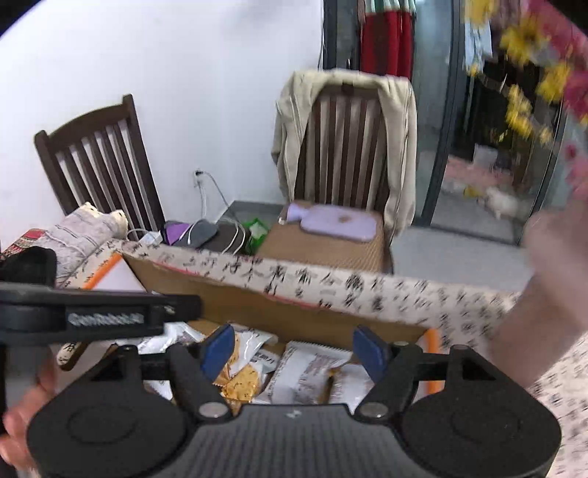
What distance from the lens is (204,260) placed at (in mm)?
358

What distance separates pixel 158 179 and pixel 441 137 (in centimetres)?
153.3

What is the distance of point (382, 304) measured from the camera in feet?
0.990

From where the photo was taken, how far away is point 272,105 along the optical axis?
4.329ft

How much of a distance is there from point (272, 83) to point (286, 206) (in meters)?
0.791

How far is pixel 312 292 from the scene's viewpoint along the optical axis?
1.040 ft

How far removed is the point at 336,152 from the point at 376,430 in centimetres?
100.4

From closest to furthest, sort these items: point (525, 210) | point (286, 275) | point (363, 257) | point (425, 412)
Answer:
point (425, 412)
point (286, 275)
point (363, 257)
point (525, 210)

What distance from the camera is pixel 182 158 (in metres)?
1.142

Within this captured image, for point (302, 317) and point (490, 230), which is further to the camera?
point (490, 230)

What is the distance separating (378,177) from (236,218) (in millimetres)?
982

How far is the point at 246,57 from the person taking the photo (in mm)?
1143

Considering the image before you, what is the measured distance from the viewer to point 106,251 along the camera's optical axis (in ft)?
1.247

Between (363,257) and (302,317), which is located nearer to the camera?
(302,317)

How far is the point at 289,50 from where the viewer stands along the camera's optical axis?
1.121 metres

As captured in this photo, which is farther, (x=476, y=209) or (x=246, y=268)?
(x=476, y=209)

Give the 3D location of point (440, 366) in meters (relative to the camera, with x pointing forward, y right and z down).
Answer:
(0.078, 0.048, 0.034)

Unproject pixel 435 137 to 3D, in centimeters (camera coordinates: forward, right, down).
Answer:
(142.5, 88.2, -80.3)

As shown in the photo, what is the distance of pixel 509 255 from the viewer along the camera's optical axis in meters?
1.520

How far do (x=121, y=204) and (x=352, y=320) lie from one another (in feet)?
2.960

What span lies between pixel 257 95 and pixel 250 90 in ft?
0.181

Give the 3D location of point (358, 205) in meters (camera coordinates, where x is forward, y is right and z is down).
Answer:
(1.030, 0.245, -0.233)

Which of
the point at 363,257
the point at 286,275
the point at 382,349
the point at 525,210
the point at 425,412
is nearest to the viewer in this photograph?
the point at 425,412
